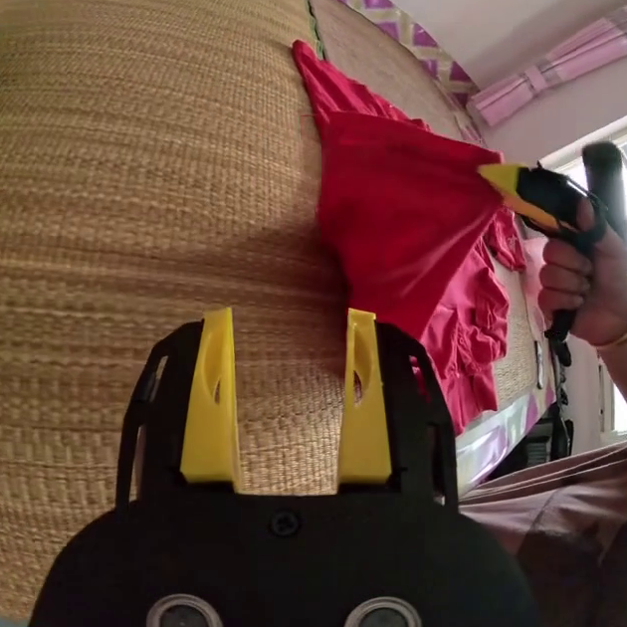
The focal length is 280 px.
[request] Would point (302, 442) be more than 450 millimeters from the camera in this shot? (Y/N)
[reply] N.
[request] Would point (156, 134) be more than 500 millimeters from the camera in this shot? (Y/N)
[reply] N.
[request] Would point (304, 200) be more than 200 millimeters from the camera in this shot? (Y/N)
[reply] Y.
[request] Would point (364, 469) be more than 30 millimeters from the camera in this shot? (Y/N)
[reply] Y.
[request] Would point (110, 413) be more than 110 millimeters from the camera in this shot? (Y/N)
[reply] Y.
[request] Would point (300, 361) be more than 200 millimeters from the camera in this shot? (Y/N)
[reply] Y.
